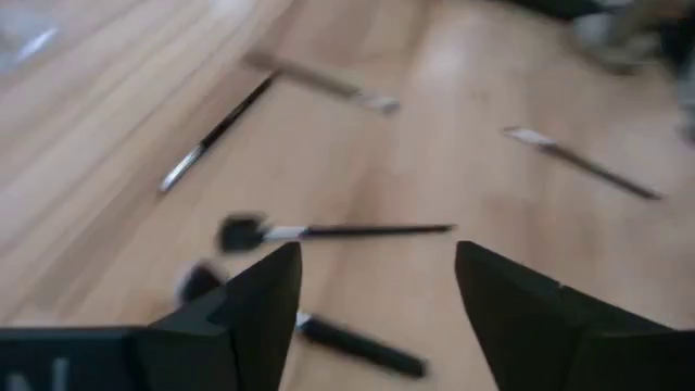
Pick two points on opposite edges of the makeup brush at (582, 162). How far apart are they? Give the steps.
True span ≈ 14.3 cm
Opposite edges: (510, 128), (658, 199)
Span in the image = √((658 − 510)² + (199 − 128)²) = 164 px
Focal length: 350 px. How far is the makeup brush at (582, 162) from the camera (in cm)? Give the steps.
Depth = focal length × true span ÷ span in the image = 350 × 14.3 ÷ 164 = 30.5 cm
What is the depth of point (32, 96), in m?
0.245
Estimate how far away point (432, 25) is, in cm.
41.8
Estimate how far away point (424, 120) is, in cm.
31.2
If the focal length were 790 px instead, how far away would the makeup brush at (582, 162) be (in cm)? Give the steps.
Depth = focal length × true span ÷ span in the image = 790 × 14.3 ÷ 164 = 68.9 cm
